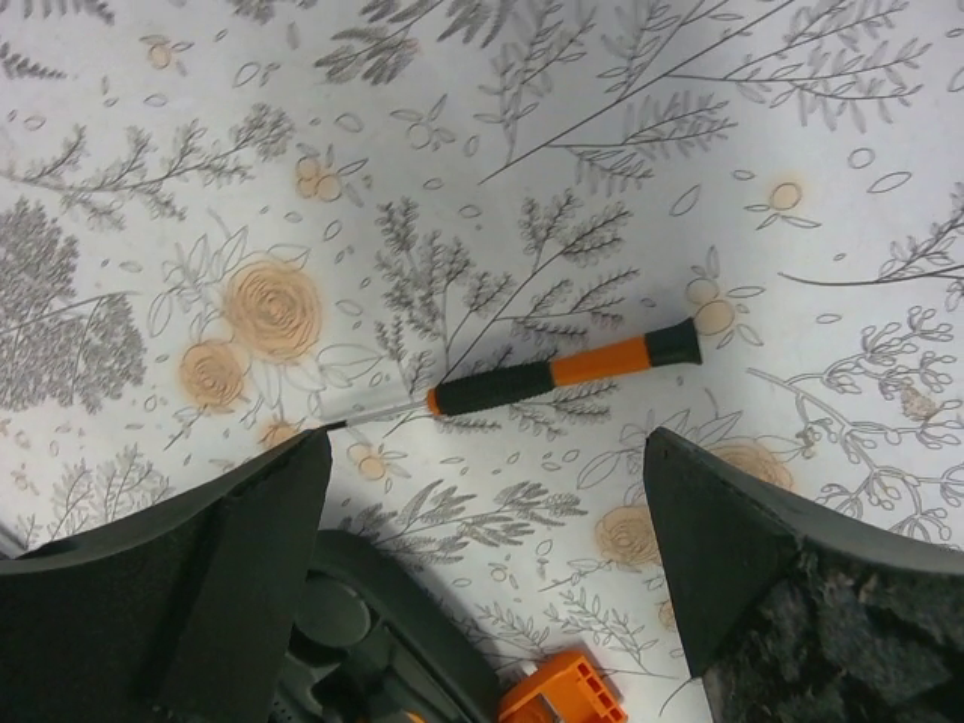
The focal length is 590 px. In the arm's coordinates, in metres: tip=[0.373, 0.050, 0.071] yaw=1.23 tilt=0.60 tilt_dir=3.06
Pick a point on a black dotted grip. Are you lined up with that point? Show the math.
Black dotted grip: pixel (497, 387)
Spot straight below the gripper: (514, 376)
Gap right in the image ≈ -0.006 m
Gap up in the image ≈ -0.004 m
Image right, in the arm's axes = (cos(yaw), sin(yaw)) = (cos(1.23), sin(1.23)) = (0.334, 0.942)
Image up, in the arm's axes = (-sin(yaw), cos(yaw)) = (-0.942, 0.334)
Move = gap right × image right + gap up × image up = -0.006 × (0.334, 0.942) + (-0.004) × (-0.942, 0.334) = (0.002, -0.007) m
Target = tip + move = (0.373, 0.050) + (0.002, -0.007) = (0.375, 0.043) m
Length of the move = √(0.002² + (-0.007)²) = 0.007 m
Lined up (within 0.02 m)? 0.007 < 0.02, so yes
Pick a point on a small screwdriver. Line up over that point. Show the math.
Small screwdriver: pixel (674, 345)
Spot straight below the gripper: (514, 376)
Gap right in the image ≈ 0.050 m
Gap up in the image ≈ 0.014 m
Image right, in the arm's axes = (cos(yaw), sin(yaw)) = (cos(1.23), sin(1.23)) = (0.334, 0.942)
Image up, in the arm's axes = (-sin(yaw), cos(yaw)) = (-0.942, 0.334)
Move = gap right × image right + gap up × image up = 0.050 × (0.334, 0.942) + 0.014 × (-0.942, 0.334) = (0.004, 0.052) m
Target = tip + move = (0.373, 0.050) + (0.004, 0.052) = (0.377, 0.102) m
Length of the move = √(0.004² + 0.052²) = 0.052 m
Lined up before the move (within 0.02 m)? 0.052 ≥ 0.02, so no
